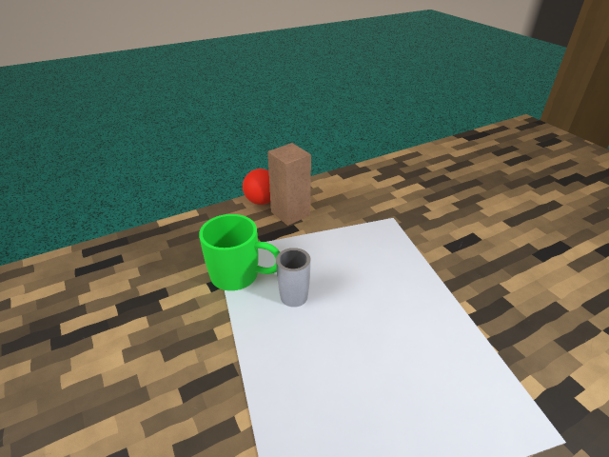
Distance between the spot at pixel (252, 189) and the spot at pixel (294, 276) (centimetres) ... 25.1
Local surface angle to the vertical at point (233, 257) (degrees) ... 1
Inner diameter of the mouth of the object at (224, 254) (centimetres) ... 7.2
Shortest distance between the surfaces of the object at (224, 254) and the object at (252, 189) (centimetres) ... 12.6
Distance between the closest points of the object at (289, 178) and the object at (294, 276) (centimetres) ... 14.5
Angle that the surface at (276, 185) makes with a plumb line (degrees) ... 0
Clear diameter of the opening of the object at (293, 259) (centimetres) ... 3.7
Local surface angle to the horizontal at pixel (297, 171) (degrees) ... 90
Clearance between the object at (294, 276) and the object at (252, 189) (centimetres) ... 19.6
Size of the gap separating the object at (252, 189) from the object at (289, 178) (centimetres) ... 0.6
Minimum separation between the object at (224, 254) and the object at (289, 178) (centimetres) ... 10.4
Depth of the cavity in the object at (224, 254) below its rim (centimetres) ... 7.9
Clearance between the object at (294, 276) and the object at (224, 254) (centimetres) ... 0.6
